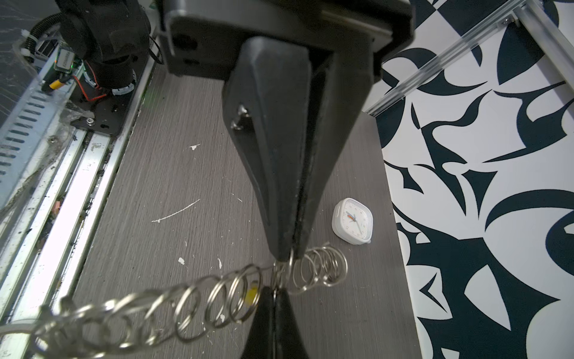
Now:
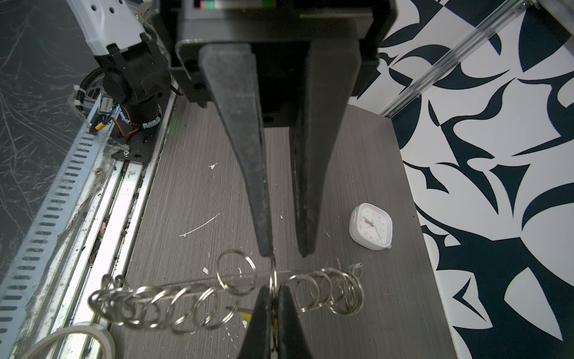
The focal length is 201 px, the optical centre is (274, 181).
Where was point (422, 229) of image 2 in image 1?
[397, 226]
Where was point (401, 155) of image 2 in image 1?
[383, 154]
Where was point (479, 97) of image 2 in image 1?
[457, 104]
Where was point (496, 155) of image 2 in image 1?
[469, 161]
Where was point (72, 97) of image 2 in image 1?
[19, 45]
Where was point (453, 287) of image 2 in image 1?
[420, 281]
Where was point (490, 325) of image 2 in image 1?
[450, 316]
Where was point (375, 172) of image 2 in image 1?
[359, 168]
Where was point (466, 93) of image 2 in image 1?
[447, 100]
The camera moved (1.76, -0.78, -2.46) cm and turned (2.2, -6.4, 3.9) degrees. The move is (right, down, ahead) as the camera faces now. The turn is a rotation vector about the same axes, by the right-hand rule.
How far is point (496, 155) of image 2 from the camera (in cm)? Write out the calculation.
Same point in image 1: (469, 161)
Lens distortion: small
With the camera's turn undone = (469, 161) rotated by (-2.2, 6.4, -3.9) degrees = (515, 151)
Parallax in x = 515 - 496 = 19 px
Pixels from centre = 515 - 274 = 241 px
Depth = (focal length * move right - pixels from centre * move ahead) / parallax = (201 * 1.76 - 241 * (-2.46)) / 19 = (353.76 - (-592.86)) / 19 = 946.62 / 19 = 49.8 cm
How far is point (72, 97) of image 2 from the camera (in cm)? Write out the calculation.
Same point in image 1: (19, 45)
Lens distortion: small, but non-square pixels can throw off triangulation
Depth by eye: about 37.0 cm
